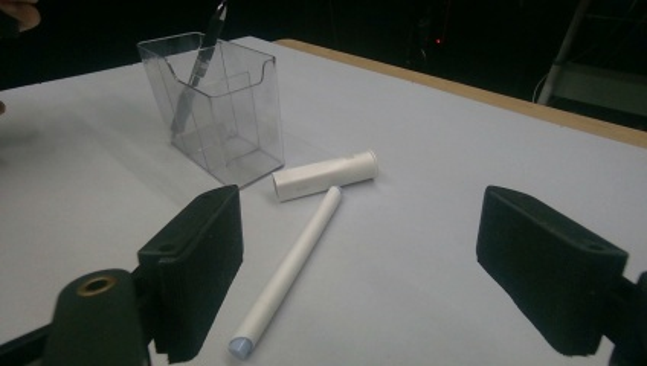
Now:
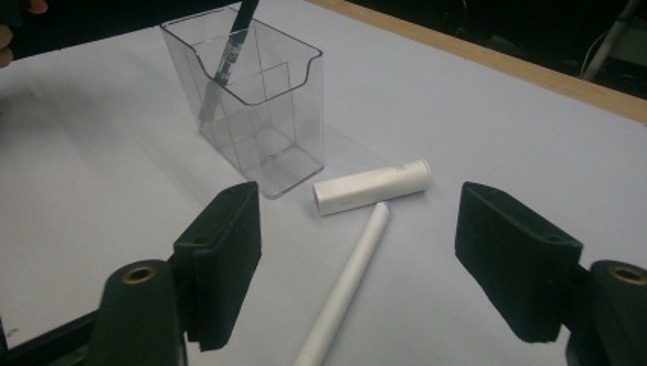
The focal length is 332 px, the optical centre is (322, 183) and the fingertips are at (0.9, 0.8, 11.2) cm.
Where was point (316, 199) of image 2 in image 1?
[275, 185]
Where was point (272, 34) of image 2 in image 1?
[235, 49]
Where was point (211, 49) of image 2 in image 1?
[181, 62]
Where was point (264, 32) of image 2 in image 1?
[228, 49]
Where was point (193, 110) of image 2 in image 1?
[166, 122]
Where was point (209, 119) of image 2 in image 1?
[181, 129]
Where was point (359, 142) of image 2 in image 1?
[317, 146]
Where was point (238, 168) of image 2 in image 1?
[206, 169]
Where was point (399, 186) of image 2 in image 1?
[348, 172]
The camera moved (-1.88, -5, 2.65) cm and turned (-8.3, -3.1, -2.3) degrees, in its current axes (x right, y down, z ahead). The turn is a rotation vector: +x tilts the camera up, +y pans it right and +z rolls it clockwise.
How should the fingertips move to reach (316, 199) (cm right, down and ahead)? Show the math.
In image 1: (275, 185)
Lens distortion: small
Without the rotation = (275, 185) rotated by (8.3, 3.1, 2.3) degrees = (294, 135)
Disparity in y = 135 − 199 = -64 px
Pixels from centre = 135 − 183 = -48 px
Depth = (focal length × move down − pixels from centre × move ahead) / disparity = (332 × (-5) − (-48) × 2.65) / (-64) = (-1660 − (-127.2)) / (-64) = -1532.8 / (-64) = 23.9 cm
Right of the camera = (x − centre x) × depth / focal length = (316 − 322) × 23.9 / 332 = -0.4 cm
Down from the camera = (y − centre y) × depth / focal length = (199 − 183) × 23.9 / 332 = 1.2 cm
Offset = (right, down, depth) − fingertips = (-0.4, 1.2, 23.9) − (0.9, 0.8, 11.2) = (-1.3, 0.4, 12.7) cm
Would closing now pinch that exact spot? no
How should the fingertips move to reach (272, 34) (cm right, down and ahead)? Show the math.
In image 1: (235, 49)
Lens distortion: small
Without the rotation = (235, 49) rotated by (8.3, 3.1, 2.3) degrees = (255, -12)
Disparity in y = -12 − 34 = -46 px
Pixels from centre = -12 − 183 = -195 px
Depth = (focal length × move down − pixels from centre × move ahead) / disparity = (332 × (-5) − (-195) × 2.65) / (-46) = (-1660 − (-516.75)) / (-46) = -1143.25 / (-46) = 24.9 cm
Right of the camera ≈ -3.8 cm
Down from the camera ≈ -11.3 cm
Offset = (right, down, depth) − fingertips = (-3.8, -11.3, 24.9) − (0.9, 0.8, 11.2) = (-4.7, -12.1, 13.7) cm
Would closing now pinch that exact spot? no
